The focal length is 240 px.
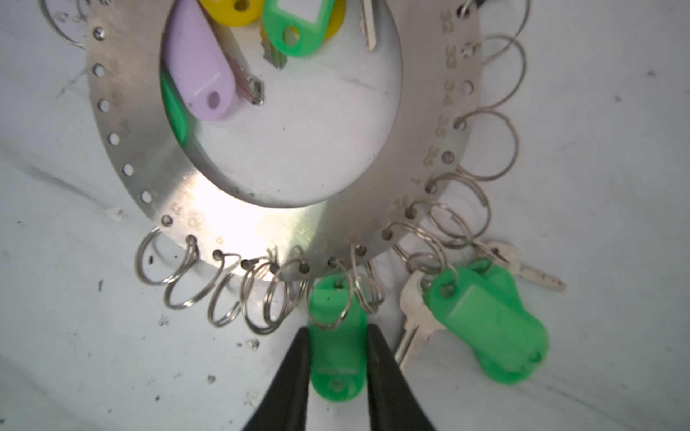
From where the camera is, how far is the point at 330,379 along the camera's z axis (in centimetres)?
8.9

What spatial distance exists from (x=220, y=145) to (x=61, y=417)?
13.1cm

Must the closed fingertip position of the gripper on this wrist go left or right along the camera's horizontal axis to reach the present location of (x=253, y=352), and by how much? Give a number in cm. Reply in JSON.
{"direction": "left", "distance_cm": 3.3}

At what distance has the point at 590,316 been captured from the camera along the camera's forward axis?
0.094 m

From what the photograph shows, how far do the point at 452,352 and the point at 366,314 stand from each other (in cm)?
3.9

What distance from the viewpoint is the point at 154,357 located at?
101 mm

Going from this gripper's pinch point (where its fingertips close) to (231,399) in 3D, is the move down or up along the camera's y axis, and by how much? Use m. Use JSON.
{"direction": "down", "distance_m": 0.027}

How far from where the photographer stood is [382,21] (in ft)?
0.298

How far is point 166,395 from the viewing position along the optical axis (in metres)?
0.102

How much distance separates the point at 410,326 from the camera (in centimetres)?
9.7

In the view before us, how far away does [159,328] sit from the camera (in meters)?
0.101

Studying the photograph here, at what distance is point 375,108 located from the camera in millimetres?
93

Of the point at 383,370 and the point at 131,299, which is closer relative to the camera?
the point at 383,370

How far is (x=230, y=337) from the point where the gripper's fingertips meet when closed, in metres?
0.043

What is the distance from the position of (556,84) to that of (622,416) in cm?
12.4

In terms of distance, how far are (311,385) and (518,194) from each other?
109mm

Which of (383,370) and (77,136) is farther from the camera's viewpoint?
(77,136)

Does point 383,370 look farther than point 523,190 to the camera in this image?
No

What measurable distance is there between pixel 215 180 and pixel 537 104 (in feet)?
0.415

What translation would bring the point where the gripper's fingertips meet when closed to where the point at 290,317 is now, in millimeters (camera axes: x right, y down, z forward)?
(-18, -7, 4)

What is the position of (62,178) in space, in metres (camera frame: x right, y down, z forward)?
(-0.112, -0.010, 0.099)

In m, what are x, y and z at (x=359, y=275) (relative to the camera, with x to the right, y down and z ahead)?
(0.009, 0.026, 0.094)

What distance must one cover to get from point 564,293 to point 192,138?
157mm

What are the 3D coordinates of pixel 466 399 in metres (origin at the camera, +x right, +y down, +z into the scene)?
(0.053, 0.075, 0.098)

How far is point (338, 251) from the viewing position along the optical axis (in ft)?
0.308
